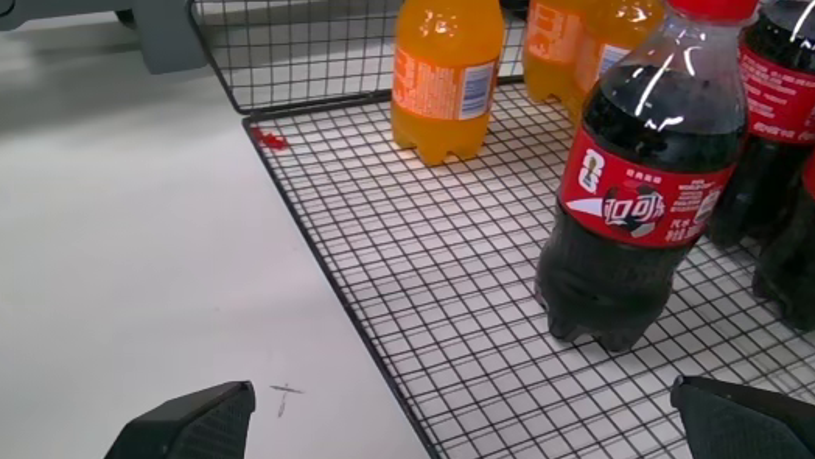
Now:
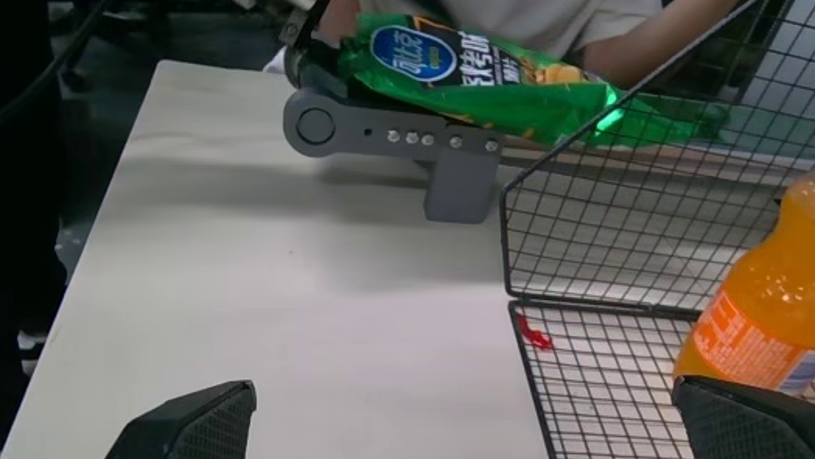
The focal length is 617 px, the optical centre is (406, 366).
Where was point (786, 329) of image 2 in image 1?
[446, 56]
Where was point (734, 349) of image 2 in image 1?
[417, 88]
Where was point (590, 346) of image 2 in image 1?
[322, 136]
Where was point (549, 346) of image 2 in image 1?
[285, 144]
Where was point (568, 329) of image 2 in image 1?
[300, 128]
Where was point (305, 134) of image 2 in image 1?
out of view
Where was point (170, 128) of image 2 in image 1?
out of view
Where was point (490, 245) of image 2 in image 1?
[217, 80]
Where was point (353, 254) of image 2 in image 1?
[84, 118]
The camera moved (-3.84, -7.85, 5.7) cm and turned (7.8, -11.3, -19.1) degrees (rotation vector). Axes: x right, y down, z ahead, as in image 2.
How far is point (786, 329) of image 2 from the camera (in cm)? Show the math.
In image 1: (446, 56)
Lens distortion: small
Corrected for the turn = (446, 56) rotated by (-7.8, 11.3, 19.1) degrees = (650, 191)
Disparity in y = 191 - 329 = -138 px
Pixels from centre = 191 - 366 = -175 px
Depth = (focal length × move down - pixels from centre × move ahead) / disparity = (617 × (-7.85) - (-175) × 5.7) / (-138) = (-4843.45 - (-997.5)) / (-138) = -3845.95 / (-138) = 27.9 cm
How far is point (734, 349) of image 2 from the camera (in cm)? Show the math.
In image 1: (417, 88)
Lens distortion: small
Corrected for the turn = (417, 88) rotated by (-7.8, 11.3, 19.1) degrees = (612, 213)
Disparity in y = 213 - 349 = -136 px
Pixels from centre = 213 - 366 = -153 px
Depth = (focal length × move down - pixels from centre × move ahead) / disparity = (617 × (-7.85) - (-153) × 5.7) / (-136) = (-4843.45 - (-872.1)) / (-136) = -3971.35 / (-136) = 29.2 cm
